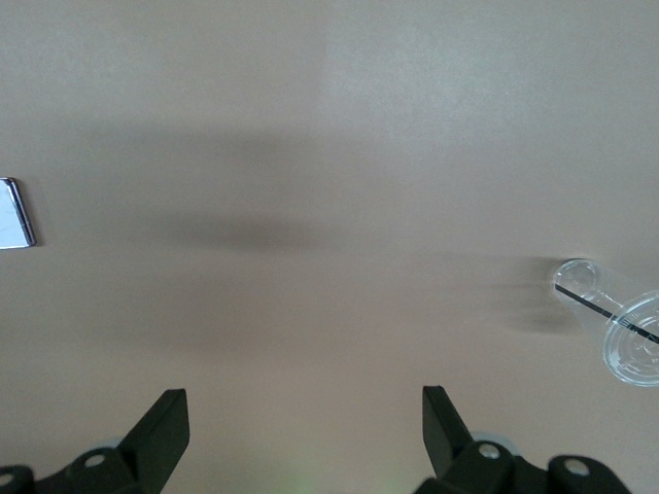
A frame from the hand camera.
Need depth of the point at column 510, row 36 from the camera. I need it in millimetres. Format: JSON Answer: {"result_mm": 410}
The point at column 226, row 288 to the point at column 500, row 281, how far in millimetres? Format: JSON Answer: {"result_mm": 351}
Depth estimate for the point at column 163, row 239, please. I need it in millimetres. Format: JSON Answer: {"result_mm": 498}
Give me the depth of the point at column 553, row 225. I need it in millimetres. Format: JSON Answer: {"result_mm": 473}
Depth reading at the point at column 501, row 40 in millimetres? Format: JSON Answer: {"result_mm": 411}
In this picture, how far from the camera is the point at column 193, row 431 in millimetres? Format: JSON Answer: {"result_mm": 599}
